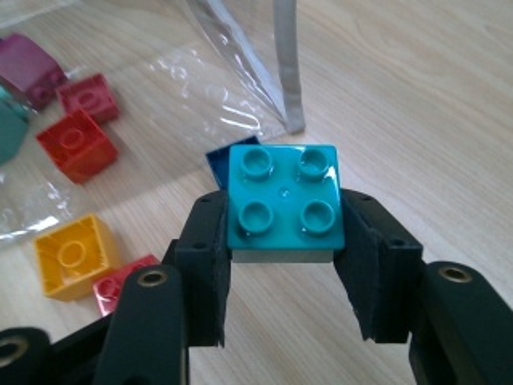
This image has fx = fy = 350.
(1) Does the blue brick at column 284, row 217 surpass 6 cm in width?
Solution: no
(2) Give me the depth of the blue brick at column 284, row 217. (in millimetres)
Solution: 99 mm
